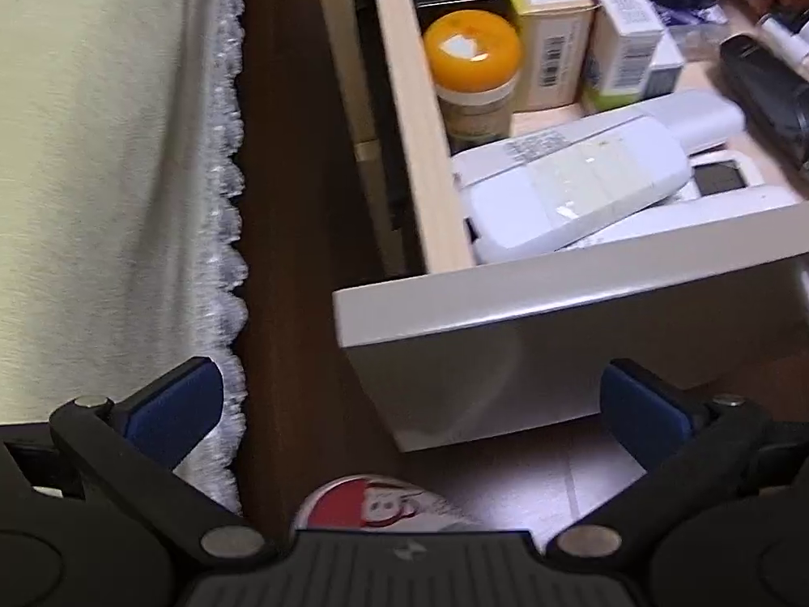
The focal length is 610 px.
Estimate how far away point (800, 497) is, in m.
0.060
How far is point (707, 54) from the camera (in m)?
0.349
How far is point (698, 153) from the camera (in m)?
0.308
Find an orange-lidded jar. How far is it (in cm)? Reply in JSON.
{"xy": [472, 47], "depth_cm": 25.2}
